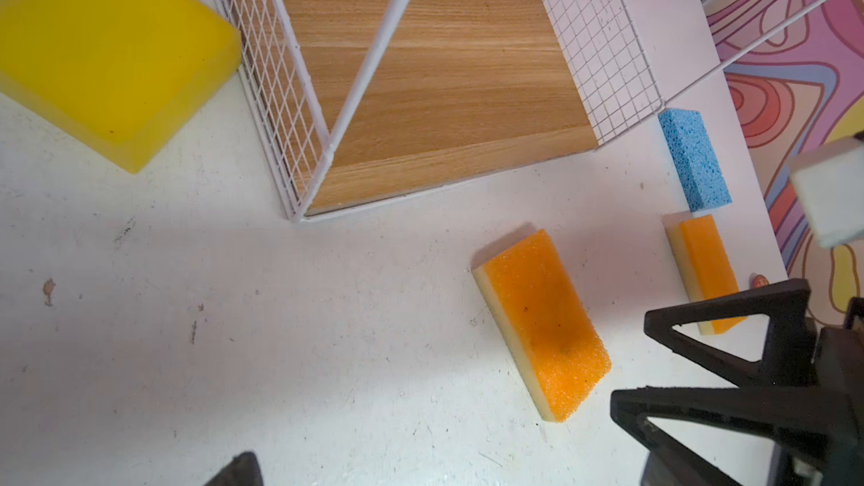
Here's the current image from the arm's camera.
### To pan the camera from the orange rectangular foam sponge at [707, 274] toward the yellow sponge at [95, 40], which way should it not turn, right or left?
right

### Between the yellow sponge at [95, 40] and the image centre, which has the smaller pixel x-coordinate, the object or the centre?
the object

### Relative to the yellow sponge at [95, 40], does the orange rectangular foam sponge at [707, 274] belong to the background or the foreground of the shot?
the background

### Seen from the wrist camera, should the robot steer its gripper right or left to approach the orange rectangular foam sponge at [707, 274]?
right

